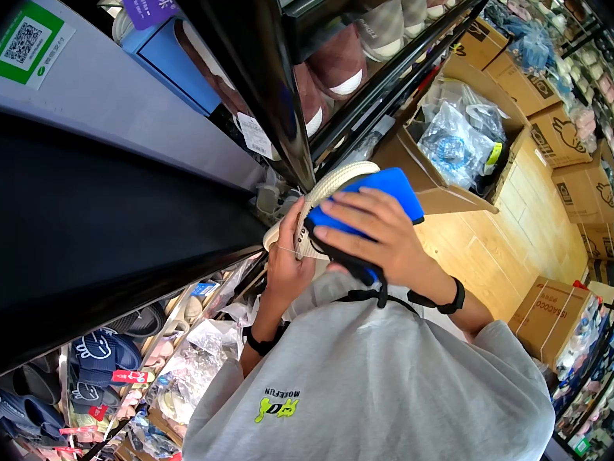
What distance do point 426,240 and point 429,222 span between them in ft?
0.427

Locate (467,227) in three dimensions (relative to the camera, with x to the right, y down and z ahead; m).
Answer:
(1.183, -0.030, 1.491)

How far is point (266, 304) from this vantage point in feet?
1.259

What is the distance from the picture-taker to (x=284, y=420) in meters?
0.194

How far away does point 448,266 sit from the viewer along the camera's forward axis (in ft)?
4.937

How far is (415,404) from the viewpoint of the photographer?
7.38 inches

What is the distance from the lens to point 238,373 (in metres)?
0.357

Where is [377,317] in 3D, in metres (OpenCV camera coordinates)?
(0.111, 0.136, 0.349)

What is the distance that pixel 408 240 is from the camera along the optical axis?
0.265 meters

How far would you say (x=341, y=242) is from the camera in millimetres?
260

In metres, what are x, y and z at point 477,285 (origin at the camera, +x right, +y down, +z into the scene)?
(1.311, 0.419, 1.475)

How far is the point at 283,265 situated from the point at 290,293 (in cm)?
6.0

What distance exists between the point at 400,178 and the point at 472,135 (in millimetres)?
706

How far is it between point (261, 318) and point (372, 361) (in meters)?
0.205

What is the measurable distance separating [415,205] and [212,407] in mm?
394

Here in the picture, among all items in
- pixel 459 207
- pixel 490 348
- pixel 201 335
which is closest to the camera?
pixel 490 348

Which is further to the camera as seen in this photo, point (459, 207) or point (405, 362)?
point (459, 207)

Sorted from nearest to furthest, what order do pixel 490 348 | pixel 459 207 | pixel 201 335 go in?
pixel 490 348, pixel 201 335, pixel 459 207

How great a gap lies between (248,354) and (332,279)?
23.1 centimetres

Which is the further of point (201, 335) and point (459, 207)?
point (459, 207)

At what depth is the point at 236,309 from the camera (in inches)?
29.56

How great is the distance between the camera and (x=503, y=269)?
1493mm
